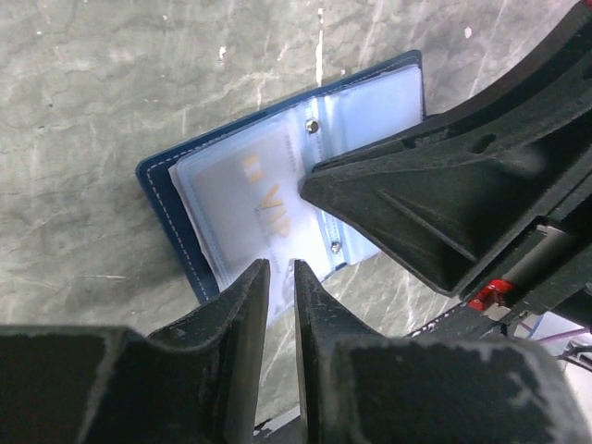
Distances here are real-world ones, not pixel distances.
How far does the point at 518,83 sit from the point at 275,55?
9.3cm

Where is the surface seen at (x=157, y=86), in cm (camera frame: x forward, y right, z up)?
(12.9, -4.9, 4.9)

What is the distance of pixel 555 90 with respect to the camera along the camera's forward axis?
104 mm

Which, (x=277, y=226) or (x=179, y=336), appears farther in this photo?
(x=277, y=226)

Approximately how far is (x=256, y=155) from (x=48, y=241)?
83mm

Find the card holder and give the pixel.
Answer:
(364, 103)

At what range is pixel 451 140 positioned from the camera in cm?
12.9

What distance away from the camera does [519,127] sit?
0.11m

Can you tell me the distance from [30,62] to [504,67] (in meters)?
0.28

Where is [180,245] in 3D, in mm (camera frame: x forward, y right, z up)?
(152, -48, -9)

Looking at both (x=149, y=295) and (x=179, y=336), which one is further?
(x=149, y=295)

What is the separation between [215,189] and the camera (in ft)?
0.48

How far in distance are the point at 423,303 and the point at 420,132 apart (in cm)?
19.0

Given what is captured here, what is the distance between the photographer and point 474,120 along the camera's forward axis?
134 mm

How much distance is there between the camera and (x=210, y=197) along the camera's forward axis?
0.15 metres

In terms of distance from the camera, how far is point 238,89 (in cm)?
14.7

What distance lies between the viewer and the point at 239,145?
0.487 ft

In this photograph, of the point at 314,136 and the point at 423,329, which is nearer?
the point at 314,136
